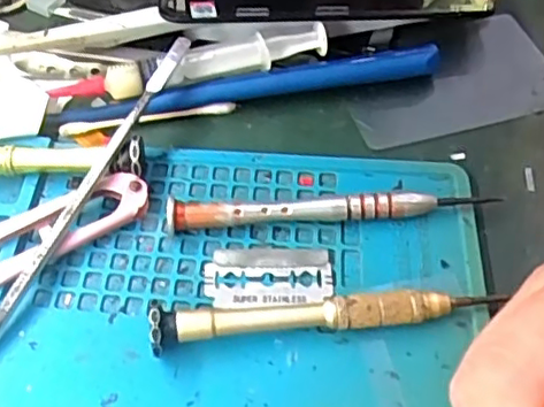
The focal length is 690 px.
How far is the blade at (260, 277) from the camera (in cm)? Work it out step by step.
Edges: (203, 281), (333, 273)
Physical size across the line of sight ≈ 4.4 cm
Size in the image = √((333 - 203)² + (281 - 273)²) = 130 px
Distance from the camera = focal length · physical size / size in the image = 690 · 4.4 / 130 = 23.4 cm
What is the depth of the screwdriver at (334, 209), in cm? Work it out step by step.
Edges: (166, 211), (502, 201)
Physical size across the line of sight ≈ 11.8 cm
Size in the image = √((502 - 166)² + (211 - 201)²) = 336 px
Distance from the camera = focal length · physical size / size in the image = 690 · 11.8 / 336 = 24.2 cm
